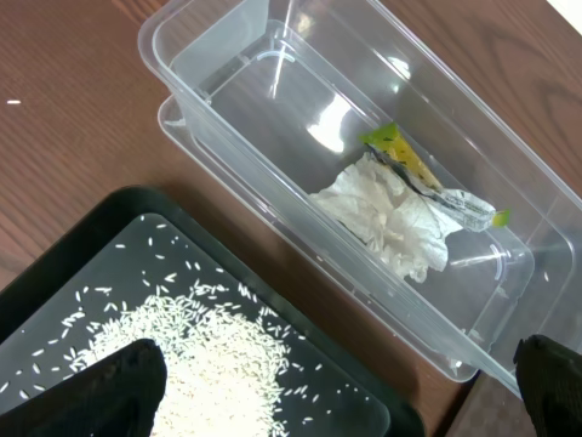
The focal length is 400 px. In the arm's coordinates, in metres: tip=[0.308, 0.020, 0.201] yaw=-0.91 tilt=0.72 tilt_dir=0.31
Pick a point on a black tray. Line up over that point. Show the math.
Black tray: at (357, 408)
Spot straight below the gripper: (251, 320)
Offset right in the picture ≈ 0.082 m
Offset up in the picture ≈ -0.065 m
Picture right, in the arm's axes = (cos(yaw), sin(yaw)) = (cos(-0.91), sin(-0.91)) = (0.614, -0.790)
Picture up, in the arm's axes = (-sin(yaw), cos(yaw)) = (0.790, 0.614)
Move = offset right × picture right + offset up × picture up = 0.082 × (0.614, -0.790) + (-0.065) × (0.790, 0.614) = (-0.001, -0.105) m
Goal = tip + move = (0.308, 0.020) + (-0.001, -0.105) = (0.307, -0.085) m
Distance to move = √((-0.001)² + (-0.105)²) = 0.105 m
Lined up before the move (within 0.02 m)? 0.105 ≥ 0.02, so no
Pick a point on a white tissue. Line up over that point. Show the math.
White tissue: at (392, 217)
Spot straight below the gripper: (251, 320)
Offset right in the picture ≈ 0.095 m
Offset up in the picture ≈ 0.077 m
Picture right, in the arm's axes = (cos(yaw), sin(yaw)) = (cos(-0.91), sin(-0.91)) = (0.614, -0.790)
Picture up, in the arm's axes = (-sin(yaw), cos(yaw)) = (0.790, 0.614)
Move = offset right × picture right + offset up × picture up = 0.095 × (0.614, -0.790) + 0.077 × (0.790, 0.614) = (0.119, -0.028) m
Goal = tip + move = (0.308, 0.020) + (0.119, -0.028) = (0.427, -0.008) m
Distance to move = √(0.119² + (-0.028)²) = 0.122 m
Lined up before the move (within 0.02 m)? 0.122 ≥ 0.02, so no
